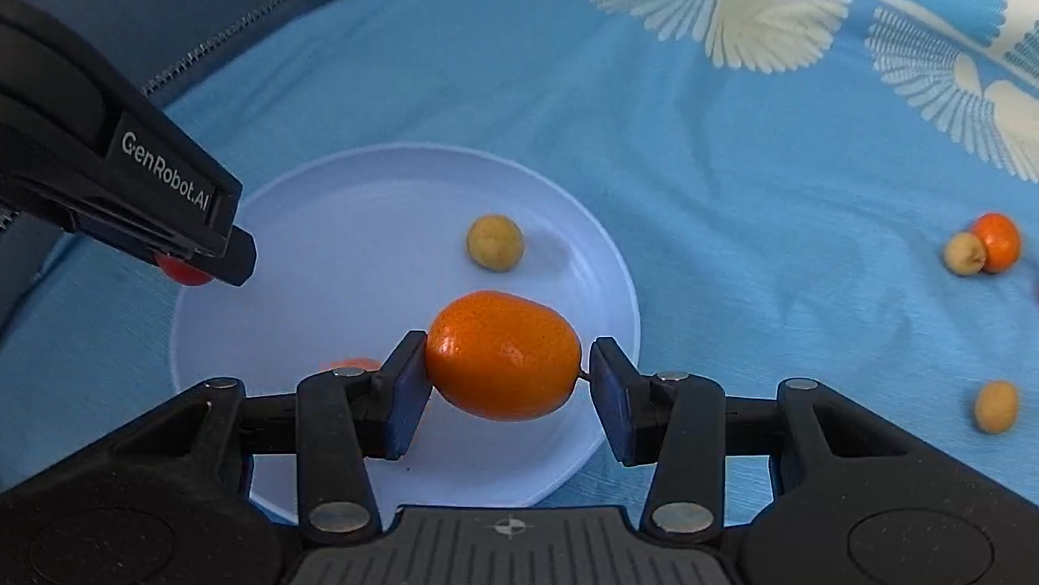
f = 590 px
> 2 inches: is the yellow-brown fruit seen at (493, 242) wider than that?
no
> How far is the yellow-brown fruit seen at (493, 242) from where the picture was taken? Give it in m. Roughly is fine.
about 0.27 meters
